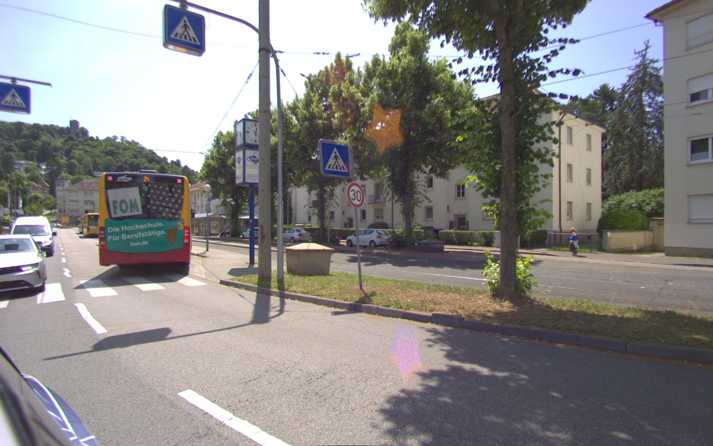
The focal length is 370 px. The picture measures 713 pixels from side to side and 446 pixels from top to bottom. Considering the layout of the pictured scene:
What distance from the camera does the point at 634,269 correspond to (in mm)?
14352

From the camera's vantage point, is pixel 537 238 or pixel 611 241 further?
pixel 537 238

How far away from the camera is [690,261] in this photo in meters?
17.7

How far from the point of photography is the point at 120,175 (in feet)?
36.7

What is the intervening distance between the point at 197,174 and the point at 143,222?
40.4 meters

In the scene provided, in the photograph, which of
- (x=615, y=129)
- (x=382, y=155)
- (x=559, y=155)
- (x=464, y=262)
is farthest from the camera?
(x=615, y=129)

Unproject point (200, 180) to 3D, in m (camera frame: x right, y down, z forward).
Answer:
(-20.01, -5.40, 49.18)

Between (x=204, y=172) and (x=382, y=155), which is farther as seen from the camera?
(x=204, y=172)

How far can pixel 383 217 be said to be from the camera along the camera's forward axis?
137 feet

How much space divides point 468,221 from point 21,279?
31234mm

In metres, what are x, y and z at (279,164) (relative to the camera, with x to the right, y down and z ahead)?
(-1.80, -1.39, 9.30)

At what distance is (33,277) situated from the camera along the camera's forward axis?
359 inches

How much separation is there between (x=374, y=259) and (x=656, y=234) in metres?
25.1

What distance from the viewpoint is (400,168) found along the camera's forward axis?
2262 cm

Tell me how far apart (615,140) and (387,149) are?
103ft

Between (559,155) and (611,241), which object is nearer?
(559,155)

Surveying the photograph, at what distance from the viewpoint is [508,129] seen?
21.5ft

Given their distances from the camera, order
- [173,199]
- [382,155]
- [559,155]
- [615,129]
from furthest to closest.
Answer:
[615,129]
[382,155]
[173,199]
[559,155]

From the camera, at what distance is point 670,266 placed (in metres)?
16.3

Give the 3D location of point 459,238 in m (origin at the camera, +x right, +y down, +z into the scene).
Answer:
(8.58, 1.25, 29.32)

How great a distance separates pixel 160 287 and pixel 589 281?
12.4 meters

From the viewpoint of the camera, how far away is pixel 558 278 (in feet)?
38.8

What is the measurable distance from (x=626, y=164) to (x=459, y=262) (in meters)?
34.7
